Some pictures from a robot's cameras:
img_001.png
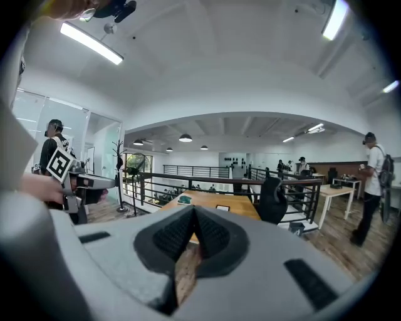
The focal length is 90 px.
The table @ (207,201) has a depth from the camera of 1.15m.
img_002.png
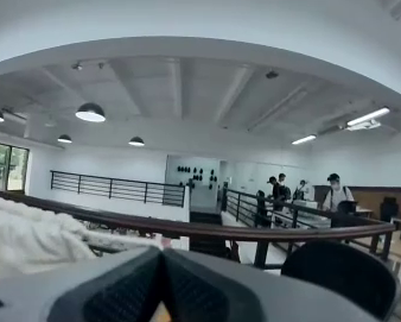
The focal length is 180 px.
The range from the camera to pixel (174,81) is 4.17m.
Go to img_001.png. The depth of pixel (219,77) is 1.56m.
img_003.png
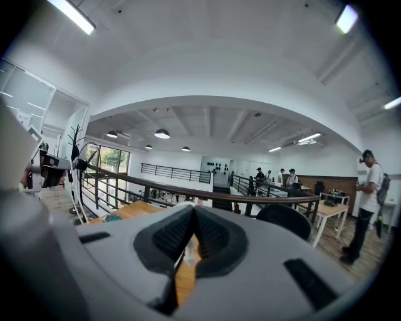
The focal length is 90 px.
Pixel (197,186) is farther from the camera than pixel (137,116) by 2.37m.
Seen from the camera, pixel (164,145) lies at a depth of 6.91m.
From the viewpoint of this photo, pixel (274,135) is 4.17m away.
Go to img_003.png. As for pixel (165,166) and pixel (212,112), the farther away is pixel (165,166).
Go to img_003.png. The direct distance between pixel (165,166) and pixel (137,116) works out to 4.01m.
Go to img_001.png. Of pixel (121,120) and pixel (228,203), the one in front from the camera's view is pixel (228,203).
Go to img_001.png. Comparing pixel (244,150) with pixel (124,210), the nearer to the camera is pixel (124,210).
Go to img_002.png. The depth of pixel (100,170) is 6.07m.
